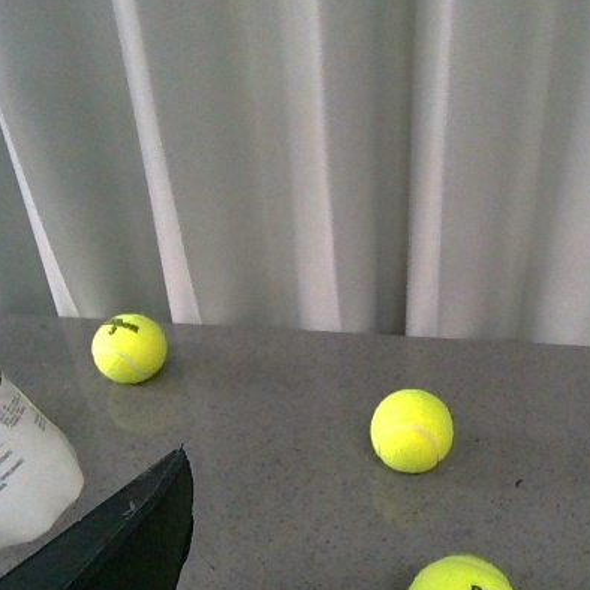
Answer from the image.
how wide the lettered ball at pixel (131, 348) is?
6.9 cm

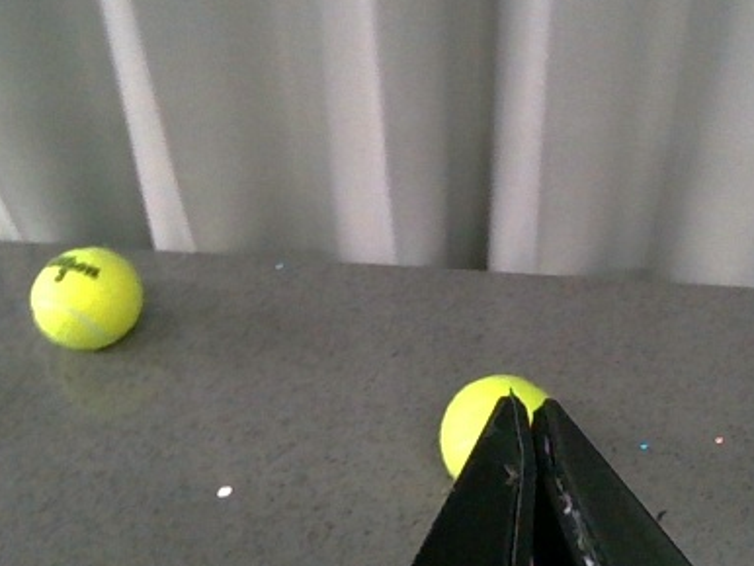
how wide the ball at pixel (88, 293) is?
7.0 cm

